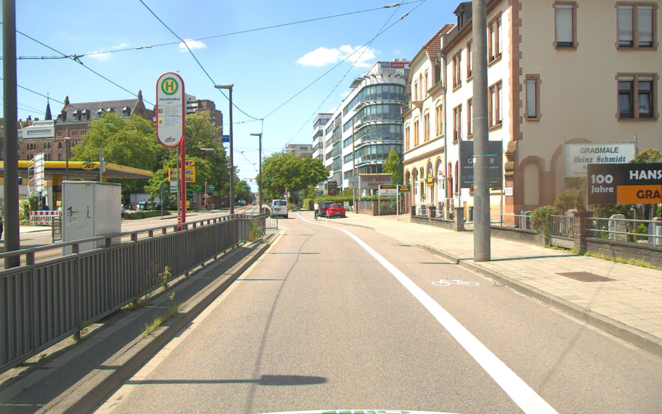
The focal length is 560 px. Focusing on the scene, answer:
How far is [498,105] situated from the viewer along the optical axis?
29.5m

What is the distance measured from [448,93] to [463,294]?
101 feet

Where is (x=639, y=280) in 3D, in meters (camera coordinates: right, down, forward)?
(5.25, 1.26, 9.64)

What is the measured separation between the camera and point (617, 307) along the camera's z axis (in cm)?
753

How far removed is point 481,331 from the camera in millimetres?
6627

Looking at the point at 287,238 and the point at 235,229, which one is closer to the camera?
the point at 235,229

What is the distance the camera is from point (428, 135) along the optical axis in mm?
44969

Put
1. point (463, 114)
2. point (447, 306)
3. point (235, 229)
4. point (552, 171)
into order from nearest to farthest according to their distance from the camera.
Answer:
point (447, 306), point (235, 229), point (552, 171), point (463, 114)

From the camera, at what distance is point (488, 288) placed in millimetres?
9939

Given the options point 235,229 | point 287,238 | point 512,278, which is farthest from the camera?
point 287,238

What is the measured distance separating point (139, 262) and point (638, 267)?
9409mm

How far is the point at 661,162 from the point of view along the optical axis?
16959 millimetres

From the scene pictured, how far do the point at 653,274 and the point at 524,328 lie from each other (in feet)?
15.7

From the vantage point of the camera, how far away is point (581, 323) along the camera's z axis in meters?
7.09

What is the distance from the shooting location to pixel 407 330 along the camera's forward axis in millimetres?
6717

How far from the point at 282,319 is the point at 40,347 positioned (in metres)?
3.13

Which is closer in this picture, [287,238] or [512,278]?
[512,278]

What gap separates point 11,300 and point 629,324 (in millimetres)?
6503

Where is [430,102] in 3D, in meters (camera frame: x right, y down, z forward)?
(7.35, -7.57, 43.63)

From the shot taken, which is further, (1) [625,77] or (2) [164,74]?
(1) [625,77]

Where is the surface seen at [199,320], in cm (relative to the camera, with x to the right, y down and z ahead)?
(-175, 143, 712)

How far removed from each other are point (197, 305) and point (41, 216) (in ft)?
126

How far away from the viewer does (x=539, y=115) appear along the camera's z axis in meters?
26.6
